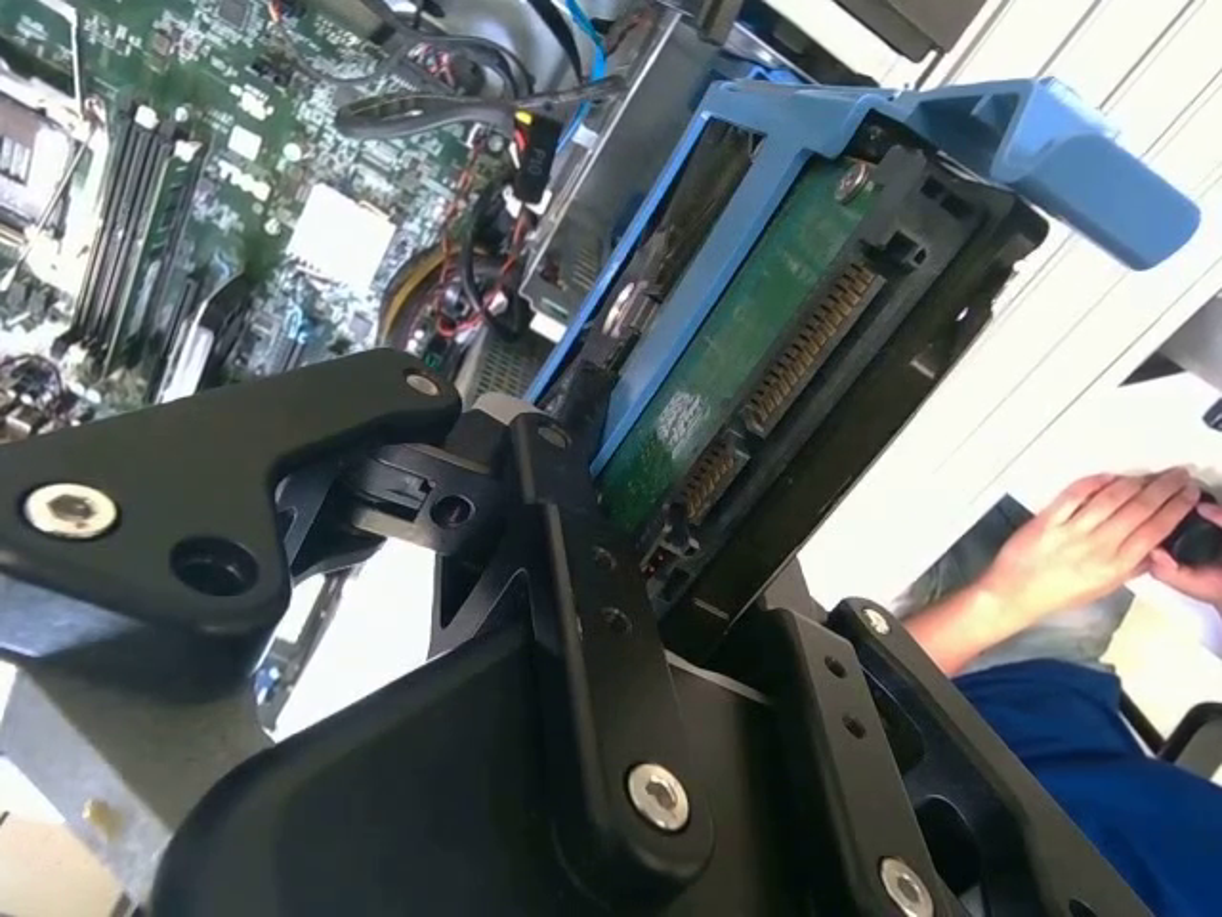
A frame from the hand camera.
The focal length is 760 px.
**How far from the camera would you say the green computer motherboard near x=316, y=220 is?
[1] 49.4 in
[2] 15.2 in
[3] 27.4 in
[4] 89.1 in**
2

